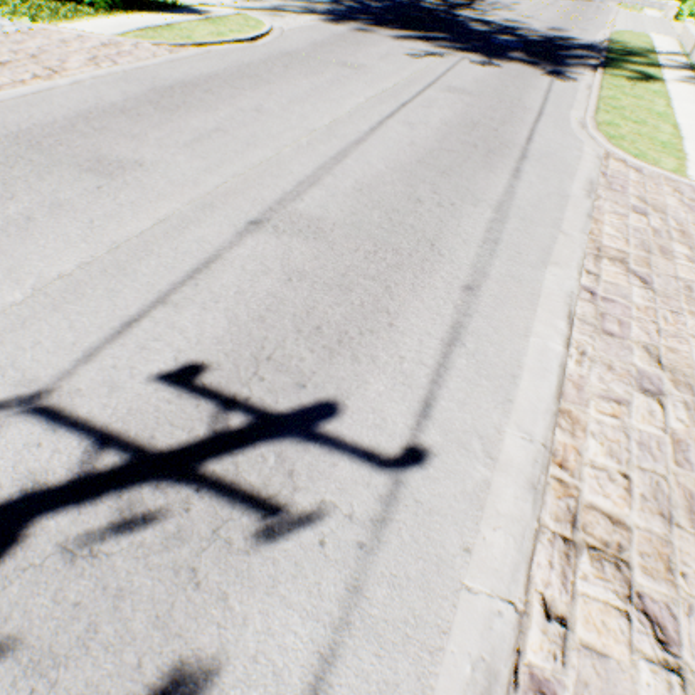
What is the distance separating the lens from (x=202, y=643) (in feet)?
10.1

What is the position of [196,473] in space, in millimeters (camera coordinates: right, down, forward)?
(-1000, 829, 3846)

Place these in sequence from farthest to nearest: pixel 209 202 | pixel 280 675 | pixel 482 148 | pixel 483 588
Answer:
pixel 482 148 > pixel 209 202 > pixel 483 588 > pixel 280 675

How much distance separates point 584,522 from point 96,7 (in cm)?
1676

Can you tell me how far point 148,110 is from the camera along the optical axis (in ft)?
29.7

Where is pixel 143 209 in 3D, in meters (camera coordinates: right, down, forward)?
(-2.39, -1.67, 6.52)

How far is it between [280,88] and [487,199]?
566 centimetres

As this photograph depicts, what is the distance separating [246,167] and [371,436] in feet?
16.7

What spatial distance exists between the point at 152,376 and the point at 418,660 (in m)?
2.82

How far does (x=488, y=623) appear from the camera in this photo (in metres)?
3.20

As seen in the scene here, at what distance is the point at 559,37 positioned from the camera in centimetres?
2036

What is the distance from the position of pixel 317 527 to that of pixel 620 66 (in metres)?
19.1

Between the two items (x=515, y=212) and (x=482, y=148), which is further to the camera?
(x=482, y=148)

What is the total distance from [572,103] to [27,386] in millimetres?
13154

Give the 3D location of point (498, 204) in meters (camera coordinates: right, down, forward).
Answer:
(2.22, -2.10, 7.52)

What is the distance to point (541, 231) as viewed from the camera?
275 inches

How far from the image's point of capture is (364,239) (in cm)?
643

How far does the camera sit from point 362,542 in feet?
11.6

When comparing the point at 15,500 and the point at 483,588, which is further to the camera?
the point at 15,500

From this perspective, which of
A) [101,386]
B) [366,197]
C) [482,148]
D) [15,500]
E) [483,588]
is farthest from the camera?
[482,148]

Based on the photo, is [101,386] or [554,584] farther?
[101,386]

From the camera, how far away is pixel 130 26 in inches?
520

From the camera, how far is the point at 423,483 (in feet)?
12.7
